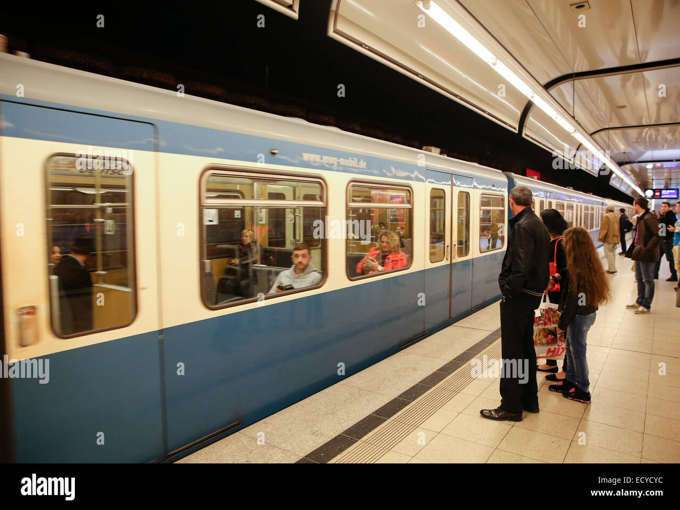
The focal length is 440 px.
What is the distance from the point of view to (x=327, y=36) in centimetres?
460

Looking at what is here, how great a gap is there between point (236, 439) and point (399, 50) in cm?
498

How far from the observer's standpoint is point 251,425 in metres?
3.33

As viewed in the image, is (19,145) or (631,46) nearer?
(19,145)

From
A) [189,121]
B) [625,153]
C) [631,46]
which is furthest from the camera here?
[625,153]

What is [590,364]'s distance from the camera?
4.84 meters

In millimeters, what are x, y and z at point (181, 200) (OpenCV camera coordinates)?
(-997, -342, 2753)

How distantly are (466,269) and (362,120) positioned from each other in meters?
3.54

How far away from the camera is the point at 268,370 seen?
11.2 ft

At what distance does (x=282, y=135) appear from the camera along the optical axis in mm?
3458

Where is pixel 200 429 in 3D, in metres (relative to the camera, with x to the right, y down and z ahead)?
(-0.94, 1.17, 2.94)

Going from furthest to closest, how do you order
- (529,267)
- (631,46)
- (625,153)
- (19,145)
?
(625,153)
(631,46)
(529,267)
(19,145)

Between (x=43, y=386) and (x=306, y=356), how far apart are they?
1.99m

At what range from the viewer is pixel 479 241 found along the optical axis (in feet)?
23.8

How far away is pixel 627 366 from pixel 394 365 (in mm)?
2545

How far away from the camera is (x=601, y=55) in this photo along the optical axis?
6840mm

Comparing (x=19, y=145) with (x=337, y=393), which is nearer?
(x=19, y=145)

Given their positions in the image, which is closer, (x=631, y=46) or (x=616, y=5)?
(x=616, y=5)

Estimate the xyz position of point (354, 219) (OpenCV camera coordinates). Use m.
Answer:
(0.15, -0.35, 4.28)

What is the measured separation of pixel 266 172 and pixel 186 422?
1.82 m

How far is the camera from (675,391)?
408 centimetres

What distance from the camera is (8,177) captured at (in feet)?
6.79
